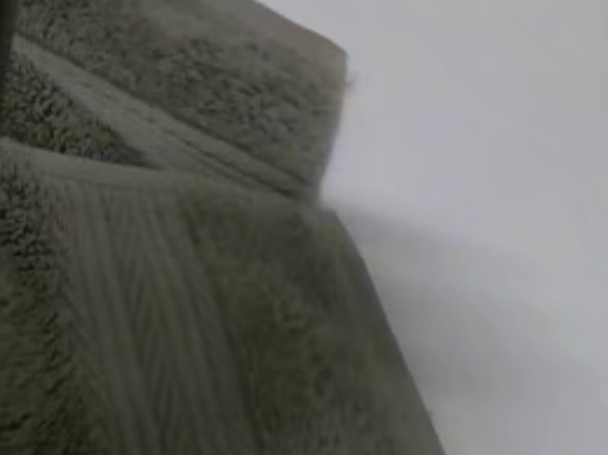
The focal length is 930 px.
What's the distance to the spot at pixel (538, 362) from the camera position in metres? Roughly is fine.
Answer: About 0.30 m.
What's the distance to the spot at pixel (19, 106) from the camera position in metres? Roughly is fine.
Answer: About 0.24 m.
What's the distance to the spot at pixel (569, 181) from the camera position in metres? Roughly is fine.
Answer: About 0.37 m.
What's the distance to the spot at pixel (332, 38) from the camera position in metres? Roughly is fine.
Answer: About 0.33 m.
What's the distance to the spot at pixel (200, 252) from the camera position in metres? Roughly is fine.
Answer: About 0.24 m.
